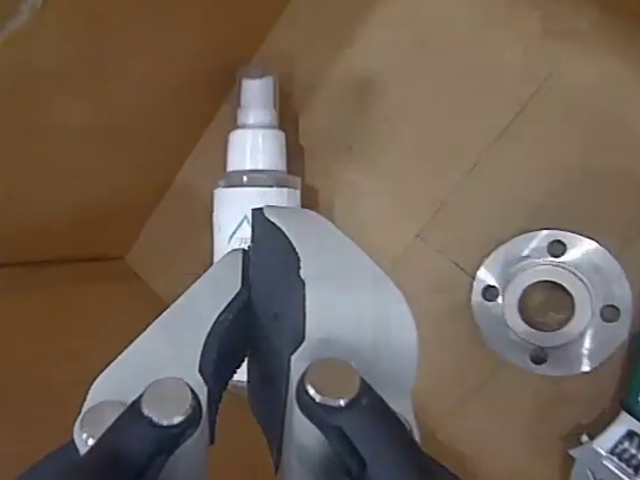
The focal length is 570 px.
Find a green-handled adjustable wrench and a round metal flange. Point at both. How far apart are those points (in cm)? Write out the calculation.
Green-handled adjustable wrench: at (632, 458), depth ~ 20.1 cm
Round metal flange: at (553, 302), depth ~ 21.7 cm
Offset in the image plane ~ 6.1 cm
Depth offset = 21.7 - 20.1 = 1.6 cm
Total distance = sqrt(offset in the image plane**2 + depth offset**2) = sqrt(6.1**2 + 1.6**2) = 6.3 cm
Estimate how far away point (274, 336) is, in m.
0.108
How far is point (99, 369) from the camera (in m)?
0.226
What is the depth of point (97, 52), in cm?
19.9
